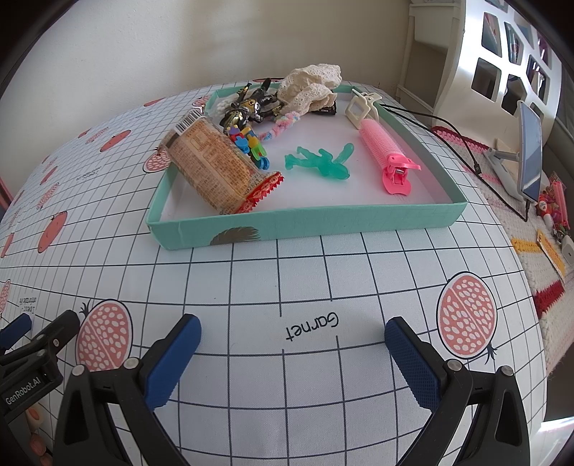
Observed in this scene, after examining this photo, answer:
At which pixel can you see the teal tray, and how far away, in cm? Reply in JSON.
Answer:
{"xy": [308, 223], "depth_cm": 13.3}

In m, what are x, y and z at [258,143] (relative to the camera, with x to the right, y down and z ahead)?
(-0.026, -0.088, 0.160)

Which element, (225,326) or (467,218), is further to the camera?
(467,218)

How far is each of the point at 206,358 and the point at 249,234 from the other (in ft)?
0.26

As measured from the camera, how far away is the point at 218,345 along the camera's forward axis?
108 mm

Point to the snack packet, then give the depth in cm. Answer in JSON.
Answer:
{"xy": [215, 166], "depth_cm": 12.7}

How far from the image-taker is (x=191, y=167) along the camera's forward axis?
0.423 ft

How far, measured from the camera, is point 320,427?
3.33 inches

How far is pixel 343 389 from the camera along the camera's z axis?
0.314 feet

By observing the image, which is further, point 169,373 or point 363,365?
point 363,365

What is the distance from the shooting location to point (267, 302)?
123mm

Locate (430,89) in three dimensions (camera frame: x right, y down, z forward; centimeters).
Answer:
(39.6, -46.6, 40.1)

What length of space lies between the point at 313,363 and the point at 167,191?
0.15 metres

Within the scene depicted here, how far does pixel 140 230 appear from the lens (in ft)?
0.50

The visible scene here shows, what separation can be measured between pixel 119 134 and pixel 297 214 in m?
0.44

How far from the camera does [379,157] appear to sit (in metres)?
0.18

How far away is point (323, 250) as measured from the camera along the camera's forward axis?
14.1 centimetres

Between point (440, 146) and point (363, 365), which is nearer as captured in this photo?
point (363, 365)

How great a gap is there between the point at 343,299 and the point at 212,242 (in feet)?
0.29
